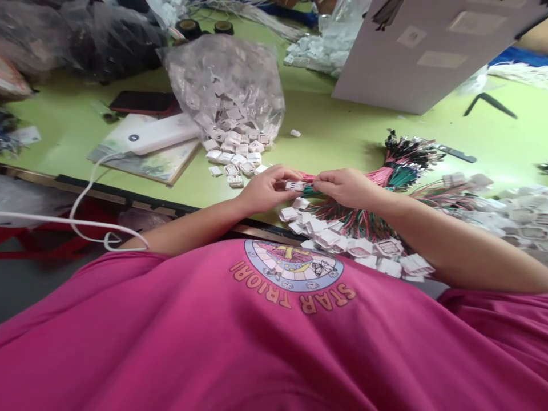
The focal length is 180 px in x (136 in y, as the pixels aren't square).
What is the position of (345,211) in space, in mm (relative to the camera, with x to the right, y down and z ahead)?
(136, 15, 341)

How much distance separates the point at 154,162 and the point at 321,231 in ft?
1.241

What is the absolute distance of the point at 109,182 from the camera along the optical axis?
37.7 centimetres

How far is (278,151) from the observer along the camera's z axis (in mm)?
407

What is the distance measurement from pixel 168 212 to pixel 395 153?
489 mm

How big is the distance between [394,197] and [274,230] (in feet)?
0.682

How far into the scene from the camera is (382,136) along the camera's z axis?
424mm

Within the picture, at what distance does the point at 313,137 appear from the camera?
42.1 cm

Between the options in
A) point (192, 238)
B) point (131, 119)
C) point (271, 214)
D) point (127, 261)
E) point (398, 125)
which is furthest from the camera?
point (398, 125)

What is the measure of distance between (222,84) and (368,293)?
529 millimetres

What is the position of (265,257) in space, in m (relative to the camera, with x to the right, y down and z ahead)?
(-0.011, 0.086, 0.222)

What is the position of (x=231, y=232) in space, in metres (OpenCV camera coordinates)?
(-0.084, 0.073, 0.354)

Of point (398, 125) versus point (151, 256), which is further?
point (398, 125)

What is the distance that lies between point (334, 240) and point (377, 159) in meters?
0.293

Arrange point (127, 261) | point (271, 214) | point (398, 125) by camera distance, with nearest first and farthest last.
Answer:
1. point (127, 261)
2. point (271, 214)
3. point (398, 125)

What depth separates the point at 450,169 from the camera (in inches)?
16.09

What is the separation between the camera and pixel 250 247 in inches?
9.09

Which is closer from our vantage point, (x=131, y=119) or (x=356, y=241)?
(x=356, y=241)

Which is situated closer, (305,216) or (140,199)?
(305,216)

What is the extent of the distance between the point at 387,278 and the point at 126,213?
111.2cm

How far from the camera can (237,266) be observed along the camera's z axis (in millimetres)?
197

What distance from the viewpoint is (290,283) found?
202mm

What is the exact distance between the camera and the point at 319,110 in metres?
0.439
